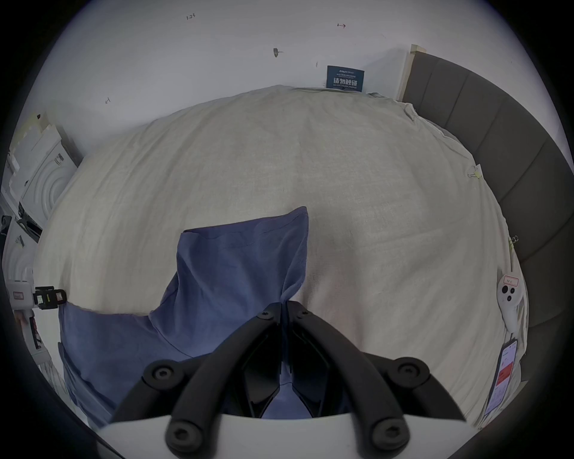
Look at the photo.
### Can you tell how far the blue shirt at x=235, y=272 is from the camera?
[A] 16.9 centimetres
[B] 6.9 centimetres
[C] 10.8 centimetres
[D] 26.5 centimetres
A

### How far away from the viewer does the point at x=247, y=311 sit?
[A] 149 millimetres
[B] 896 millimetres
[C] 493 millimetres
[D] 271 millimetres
A

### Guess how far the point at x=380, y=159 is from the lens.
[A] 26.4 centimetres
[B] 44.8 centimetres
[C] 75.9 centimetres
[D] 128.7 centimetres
A

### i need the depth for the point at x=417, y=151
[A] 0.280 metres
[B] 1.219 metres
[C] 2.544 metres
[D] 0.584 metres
A

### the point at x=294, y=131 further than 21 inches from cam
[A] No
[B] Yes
A

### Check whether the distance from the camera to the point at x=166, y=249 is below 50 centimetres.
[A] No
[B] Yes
B

